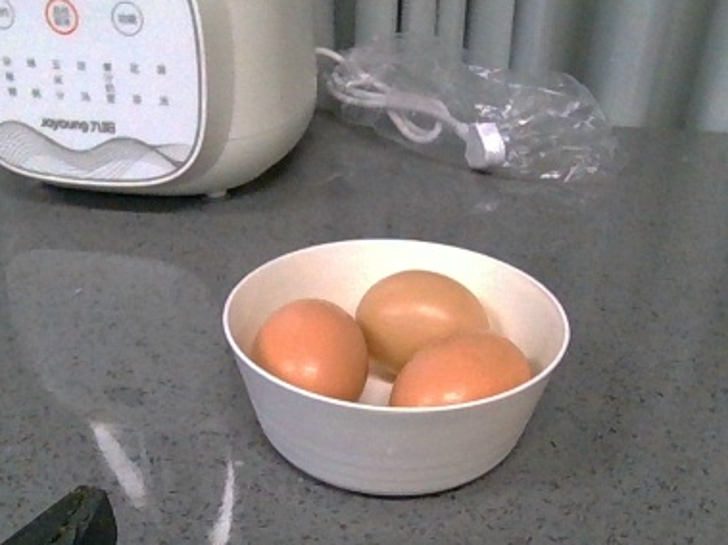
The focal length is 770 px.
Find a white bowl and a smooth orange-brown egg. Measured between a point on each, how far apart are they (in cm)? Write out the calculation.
White bowl: at (367, 446), depth ≈ 22.7 cm
Smooth orange-brown egg: at (413, 309), depth ≈ 27.9 cm
Offset in the image plane ≈ 4.6 cm
Depth offset = 27.9 − 22.7 = 5.2 cm
Total distance = √(offset in the image plane² + depth offset²) = √(4.6² + 5.2²) = 6.9 cm
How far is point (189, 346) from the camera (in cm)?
33.2
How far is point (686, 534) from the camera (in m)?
0.238
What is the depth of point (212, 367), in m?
0.316
